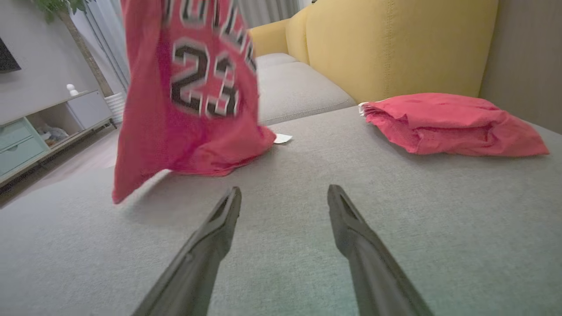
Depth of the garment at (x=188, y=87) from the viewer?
approx. 24.0 cm

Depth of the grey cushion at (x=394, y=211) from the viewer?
approx. 19.8 cm

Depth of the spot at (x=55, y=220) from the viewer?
approx. 31.0 cm

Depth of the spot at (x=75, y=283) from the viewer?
approx. 20.5 cm

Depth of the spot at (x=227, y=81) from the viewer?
approx. 24.3 cm

